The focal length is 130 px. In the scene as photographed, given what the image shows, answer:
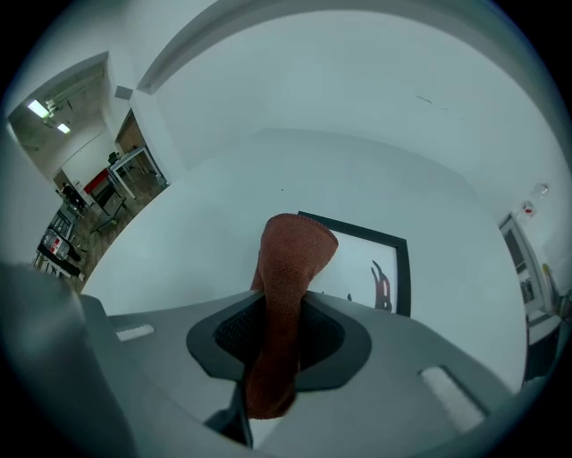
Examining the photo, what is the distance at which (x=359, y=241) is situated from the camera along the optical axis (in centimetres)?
15.6

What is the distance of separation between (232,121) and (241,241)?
0.93 metres

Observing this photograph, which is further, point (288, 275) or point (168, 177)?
point (168, 177)

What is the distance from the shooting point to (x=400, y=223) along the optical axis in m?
0.17

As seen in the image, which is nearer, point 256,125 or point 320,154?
point 320,154

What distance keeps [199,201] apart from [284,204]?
0.565ft

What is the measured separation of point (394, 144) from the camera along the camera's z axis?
1.476ft

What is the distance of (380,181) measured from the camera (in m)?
0.25

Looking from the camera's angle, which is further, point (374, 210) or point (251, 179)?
point (251, 179)

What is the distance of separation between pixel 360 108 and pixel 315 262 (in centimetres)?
67.6

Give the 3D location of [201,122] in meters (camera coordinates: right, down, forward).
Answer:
(-0.666, -0.813, 0.819)

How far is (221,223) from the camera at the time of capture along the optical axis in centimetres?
19.9

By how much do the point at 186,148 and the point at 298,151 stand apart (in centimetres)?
146.4

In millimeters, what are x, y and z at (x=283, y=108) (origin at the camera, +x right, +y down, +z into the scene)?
(-7, -590, 559)

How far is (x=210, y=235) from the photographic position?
18.4 cm

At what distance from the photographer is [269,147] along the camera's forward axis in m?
0.41

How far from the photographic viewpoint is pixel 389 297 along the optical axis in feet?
0.36
